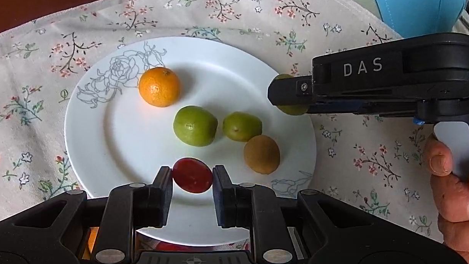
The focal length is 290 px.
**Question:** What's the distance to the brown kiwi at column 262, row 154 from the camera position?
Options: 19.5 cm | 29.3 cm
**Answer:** 19.5 cm

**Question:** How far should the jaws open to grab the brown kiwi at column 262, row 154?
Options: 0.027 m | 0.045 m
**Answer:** 0.027 m

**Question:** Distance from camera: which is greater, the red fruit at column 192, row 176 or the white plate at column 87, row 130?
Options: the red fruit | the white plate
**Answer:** the white plate

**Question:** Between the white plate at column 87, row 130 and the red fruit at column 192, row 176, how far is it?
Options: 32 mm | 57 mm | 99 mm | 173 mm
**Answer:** 99 mm

